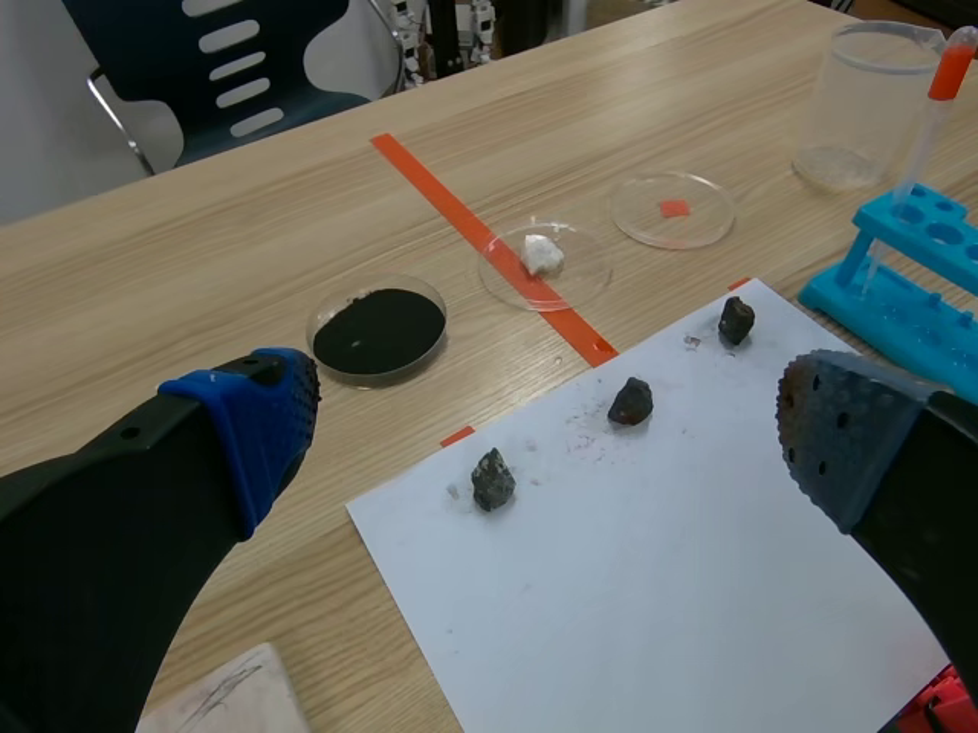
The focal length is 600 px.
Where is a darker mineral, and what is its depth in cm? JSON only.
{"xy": [633, 403], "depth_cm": 32.3}
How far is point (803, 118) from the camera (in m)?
0.534
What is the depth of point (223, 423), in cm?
8.7
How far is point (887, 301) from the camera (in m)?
0.367
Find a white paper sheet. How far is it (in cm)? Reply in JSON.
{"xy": [657, 587], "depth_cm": 27.6}
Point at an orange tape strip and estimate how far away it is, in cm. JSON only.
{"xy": [569, 324], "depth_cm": 38.4}
